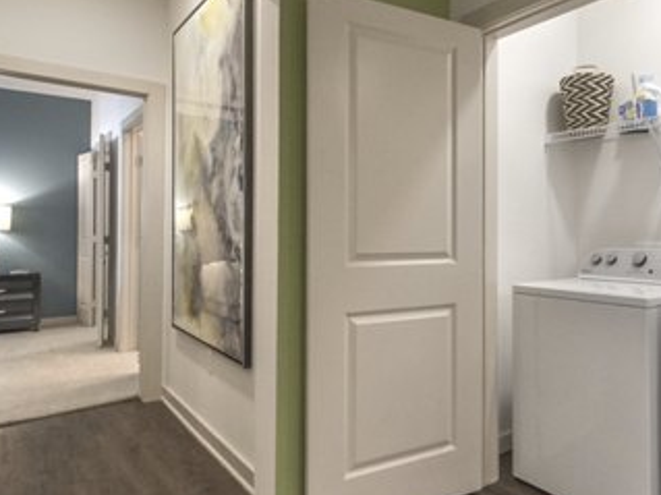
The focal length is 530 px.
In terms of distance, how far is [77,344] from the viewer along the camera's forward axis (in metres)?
5.37

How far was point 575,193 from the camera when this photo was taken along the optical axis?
8.58 feet

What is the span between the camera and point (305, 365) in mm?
1850

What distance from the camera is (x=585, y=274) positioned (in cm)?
232

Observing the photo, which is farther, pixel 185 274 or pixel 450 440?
pixel 185 274

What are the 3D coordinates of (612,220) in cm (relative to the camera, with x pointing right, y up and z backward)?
(141, 13, -243)

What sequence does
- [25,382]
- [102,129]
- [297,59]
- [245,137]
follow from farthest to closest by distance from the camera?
[102,129] → [25,382] → [245,137] → [297,59]

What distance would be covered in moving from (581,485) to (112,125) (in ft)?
16.1

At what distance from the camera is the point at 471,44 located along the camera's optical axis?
202cm

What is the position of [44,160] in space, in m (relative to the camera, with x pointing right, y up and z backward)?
(-3.02, 0.96, -6.50)

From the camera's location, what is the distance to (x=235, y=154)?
8.04 feet

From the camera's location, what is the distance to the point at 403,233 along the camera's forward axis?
6.32ft

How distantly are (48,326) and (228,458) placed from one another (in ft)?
14.7

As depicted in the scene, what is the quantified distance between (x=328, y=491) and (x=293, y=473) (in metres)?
0.14

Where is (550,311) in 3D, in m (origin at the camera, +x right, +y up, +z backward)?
(0.87, -0.26, -1.97)

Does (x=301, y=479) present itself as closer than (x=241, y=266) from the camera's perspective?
Yes

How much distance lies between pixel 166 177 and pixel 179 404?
4.52 feet

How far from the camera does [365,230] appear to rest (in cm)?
187

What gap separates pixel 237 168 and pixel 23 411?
216 cm

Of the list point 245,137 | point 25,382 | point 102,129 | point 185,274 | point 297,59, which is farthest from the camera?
point 102,129

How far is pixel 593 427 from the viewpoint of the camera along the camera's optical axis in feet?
5.92

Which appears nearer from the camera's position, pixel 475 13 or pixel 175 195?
pixel 475 13

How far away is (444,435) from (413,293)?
58 cm
